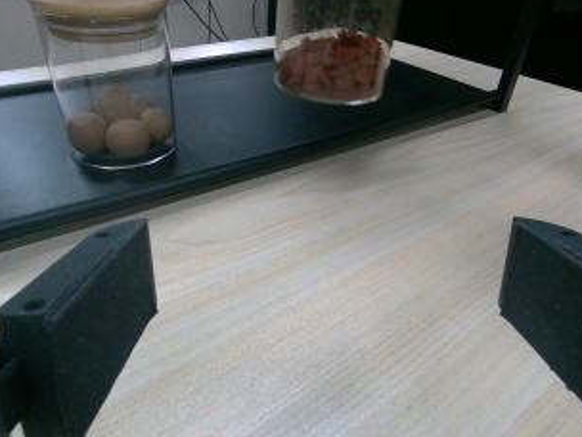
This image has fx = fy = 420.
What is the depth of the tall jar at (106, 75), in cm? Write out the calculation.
True size ≈ 5.9 cm
Endpoints: (53, 78), (171, 72)
Size in pixels = √((171 − 53)² + (78 − 72)²) = 118 px
Distance = focal length × true size / size in pixels = 420 × 5.9 / 118 = 21.0 cm
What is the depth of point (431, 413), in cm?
13.4
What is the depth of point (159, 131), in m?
0.237
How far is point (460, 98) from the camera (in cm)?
33.9
